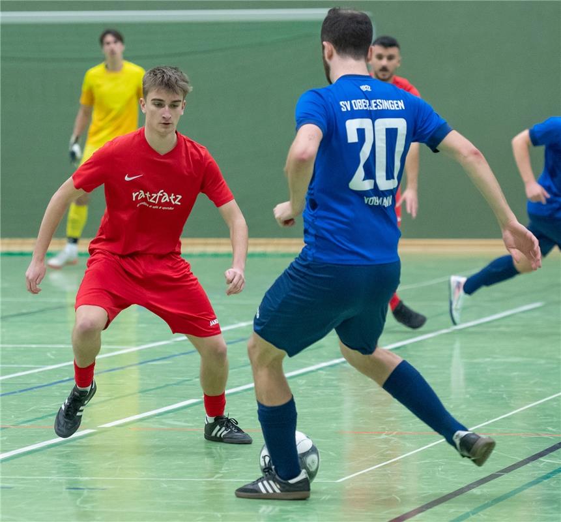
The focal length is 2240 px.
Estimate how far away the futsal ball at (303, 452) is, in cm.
962.5
